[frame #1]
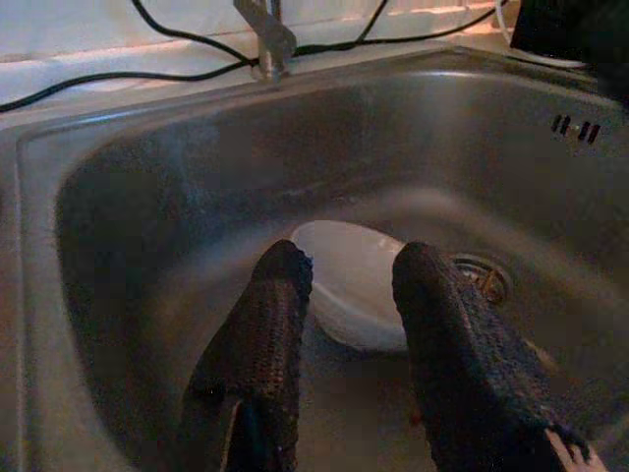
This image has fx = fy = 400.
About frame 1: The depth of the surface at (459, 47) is 20.6 inches.
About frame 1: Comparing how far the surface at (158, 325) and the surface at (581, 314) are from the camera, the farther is the surface at (581, 314).
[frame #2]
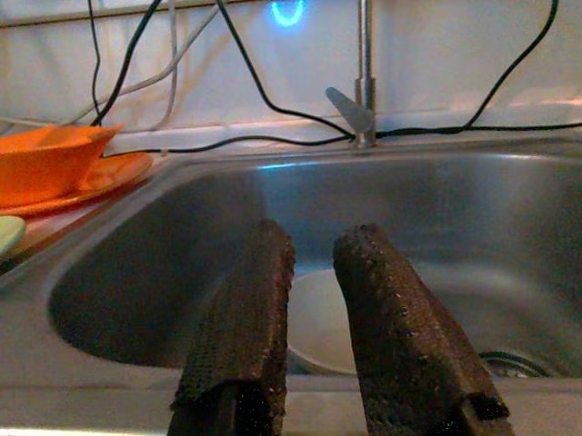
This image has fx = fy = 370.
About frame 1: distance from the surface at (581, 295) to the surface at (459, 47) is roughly 13.4 inches
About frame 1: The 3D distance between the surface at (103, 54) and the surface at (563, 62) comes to 19.5 inches.
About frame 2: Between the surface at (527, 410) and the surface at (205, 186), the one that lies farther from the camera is the surface at (205, 186).
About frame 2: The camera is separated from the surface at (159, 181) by 16.8 inches.
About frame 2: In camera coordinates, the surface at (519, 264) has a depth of 17.1 inches.
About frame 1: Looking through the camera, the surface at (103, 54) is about 14.8 inches away.
